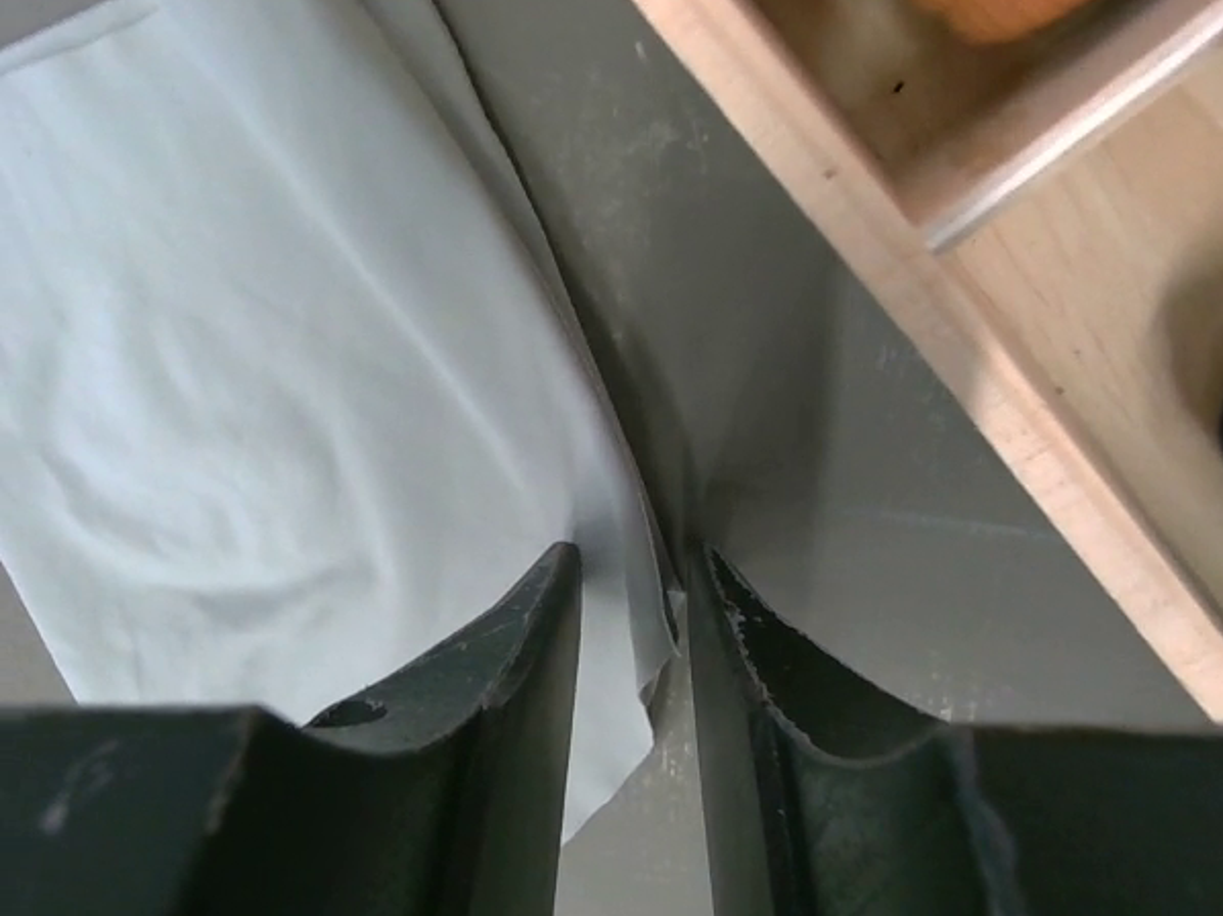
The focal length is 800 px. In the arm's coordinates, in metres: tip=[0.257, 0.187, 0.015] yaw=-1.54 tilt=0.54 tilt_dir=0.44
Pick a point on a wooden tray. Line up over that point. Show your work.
Wooden tray: pixel (1089, 311)
Where the gripper would land: (636, 554)
Offset right in the picture ≈ 0.068 m
Offset up in the picture ≈ 0.051 m
Picture right, in the arm's axes = (cos(yaw), sin(yaw)) = (cos(-1.54), sin(-1.54)) = (0.031, -1.000)
Picture up, in the arm's axes = (-sin(yaw), cos(yaw)) = (1.000, 0.031)
Move = offset right · picture right + offset up · picture up = 0.068 · (0.031, -1.000) + 0.051 · (1.000, 0.031) = (0.053, -0.066) m
New position = tip + move = (0.257, 0.187) + (0.053, -0.066) = (0.310, 0.121) m
Distance to move = √(0.053² + (-0.066)²) = 0.085 m
Lined up to begin with (within 0.02 m)? 0.085 ≥ 0.02, so no
